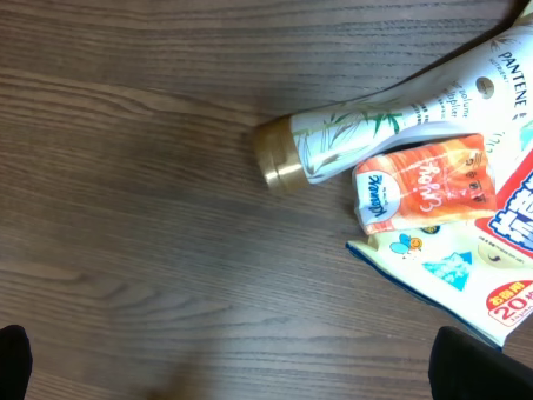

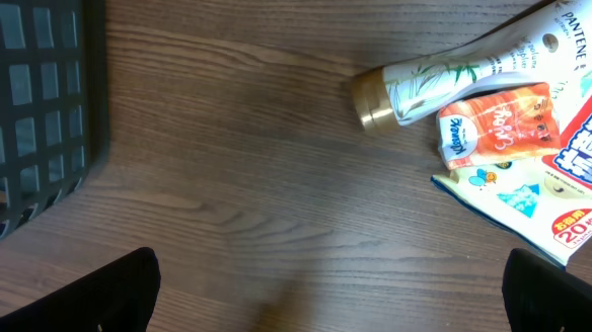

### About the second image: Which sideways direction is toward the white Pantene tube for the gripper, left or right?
right

